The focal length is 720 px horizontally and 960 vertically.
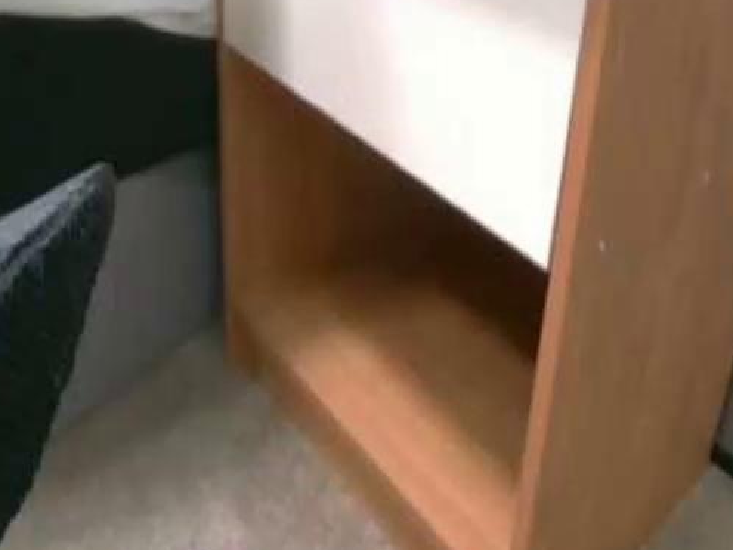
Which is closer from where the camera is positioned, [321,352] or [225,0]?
[225,0]

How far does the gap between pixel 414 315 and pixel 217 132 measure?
25.2 cm

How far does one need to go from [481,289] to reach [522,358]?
0.310 ft

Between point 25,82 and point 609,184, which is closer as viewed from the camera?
point 609,184

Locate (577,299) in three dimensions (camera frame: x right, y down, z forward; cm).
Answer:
(12.4, 1.0, 42.8)

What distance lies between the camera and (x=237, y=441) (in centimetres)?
72.3

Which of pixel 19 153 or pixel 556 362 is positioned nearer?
pixel 556 362

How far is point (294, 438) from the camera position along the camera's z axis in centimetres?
73.0

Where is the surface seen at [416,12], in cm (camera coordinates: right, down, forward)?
(3.2, -12.7, 45.2)

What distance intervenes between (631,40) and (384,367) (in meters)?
0.400

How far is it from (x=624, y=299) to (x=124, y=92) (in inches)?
17.39

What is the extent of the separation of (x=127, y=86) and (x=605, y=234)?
429 millimetres

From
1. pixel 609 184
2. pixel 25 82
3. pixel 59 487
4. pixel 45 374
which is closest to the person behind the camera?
pixel 45 374

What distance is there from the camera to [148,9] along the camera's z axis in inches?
23.10

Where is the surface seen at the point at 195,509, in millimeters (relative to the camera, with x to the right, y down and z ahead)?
(-154, 157, 665)

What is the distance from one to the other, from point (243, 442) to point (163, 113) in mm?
253

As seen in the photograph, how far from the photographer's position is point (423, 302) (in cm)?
79.4

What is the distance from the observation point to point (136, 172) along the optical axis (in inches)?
26.89

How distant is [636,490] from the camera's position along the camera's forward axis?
0.605 metres

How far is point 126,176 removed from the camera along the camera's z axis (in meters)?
0.681

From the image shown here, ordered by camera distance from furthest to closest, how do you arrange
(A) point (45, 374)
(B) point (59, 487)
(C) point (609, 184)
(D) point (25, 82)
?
1. (B) point (59, 487)
2. (D) point (25, 82)
3. (C) point (609, 184)
4. (A) point (45, 374)

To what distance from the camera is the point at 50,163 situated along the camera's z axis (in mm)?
617

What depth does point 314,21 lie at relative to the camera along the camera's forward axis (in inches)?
20.94
